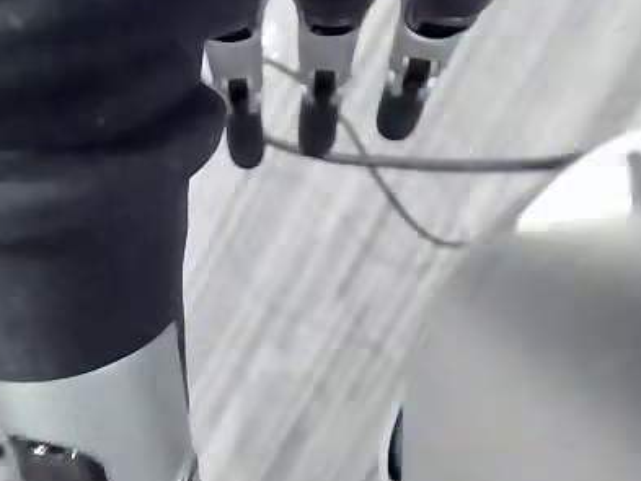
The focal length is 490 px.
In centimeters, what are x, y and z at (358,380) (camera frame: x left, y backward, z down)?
(-4.6, -61.8, 17.4)

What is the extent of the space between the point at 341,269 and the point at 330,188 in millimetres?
106

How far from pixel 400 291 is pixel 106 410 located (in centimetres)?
56.0

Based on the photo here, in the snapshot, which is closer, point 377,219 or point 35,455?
point 35,455

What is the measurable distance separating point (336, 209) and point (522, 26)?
30.0cm

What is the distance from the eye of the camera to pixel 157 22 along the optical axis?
5.1 centimetres

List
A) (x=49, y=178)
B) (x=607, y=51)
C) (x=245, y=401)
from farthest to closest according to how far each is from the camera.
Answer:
(x=245, y=401)
(x=607, y=51)
(x=49, y=178)

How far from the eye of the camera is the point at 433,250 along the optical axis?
59.6cm

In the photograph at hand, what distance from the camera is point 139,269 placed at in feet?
0.198

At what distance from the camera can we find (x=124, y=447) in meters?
0.066

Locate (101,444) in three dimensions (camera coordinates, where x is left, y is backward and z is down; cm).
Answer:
(2.9, -6.4, 2.7)

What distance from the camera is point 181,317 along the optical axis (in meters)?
0.074

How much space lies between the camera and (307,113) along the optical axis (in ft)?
0.565

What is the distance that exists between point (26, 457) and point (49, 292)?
0.024 meters

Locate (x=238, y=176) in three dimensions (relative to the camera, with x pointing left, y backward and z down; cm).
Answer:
(11.2, -67.1, -8.8)

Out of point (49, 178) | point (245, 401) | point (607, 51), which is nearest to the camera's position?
point (49, 178)

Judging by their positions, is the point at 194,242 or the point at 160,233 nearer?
the point at 160,233

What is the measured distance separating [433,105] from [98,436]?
1.932 feet

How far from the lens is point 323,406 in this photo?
2.061 ft

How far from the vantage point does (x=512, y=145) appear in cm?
57.2

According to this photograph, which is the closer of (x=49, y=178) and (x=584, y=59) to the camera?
(x=49, y=178)

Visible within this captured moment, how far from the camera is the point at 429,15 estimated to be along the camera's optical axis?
11.1cm

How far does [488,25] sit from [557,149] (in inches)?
6.53
